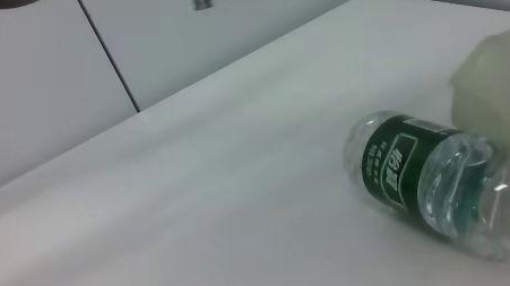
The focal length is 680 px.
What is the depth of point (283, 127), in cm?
63.9
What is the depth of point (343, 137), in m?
0.57
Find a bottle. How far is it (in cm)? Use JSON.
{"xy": [476, 192], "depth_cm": 35.5}
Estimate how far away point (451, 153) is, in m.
0.37
